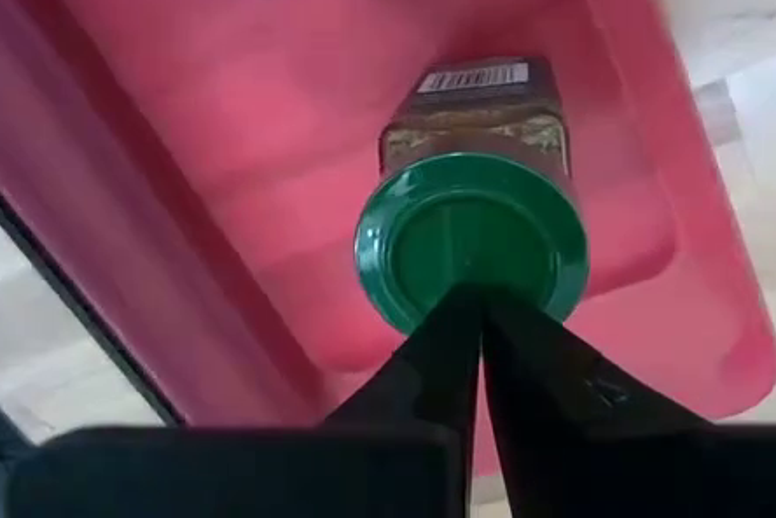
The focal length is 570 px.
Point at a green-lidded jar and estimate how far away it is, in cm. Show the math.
Position in the image: (471, 221)
Endpoints: (368, 204), (568, 186)
Apparent span = √((568 − 368)² + (204 − 186)²) = 201 px
Physical span ≈ 3.7 cm
Distance from the camera = focal length × physical span / apparent span = 570 × 3.7 / 201 = 10.5 cm
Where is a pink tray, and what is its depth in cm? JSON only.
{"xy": [165, 104], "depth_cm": 21.8}
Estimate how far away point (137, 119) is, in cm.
21.9
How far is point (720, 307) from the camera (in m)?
0.22
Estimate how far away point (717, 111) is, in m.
0.19
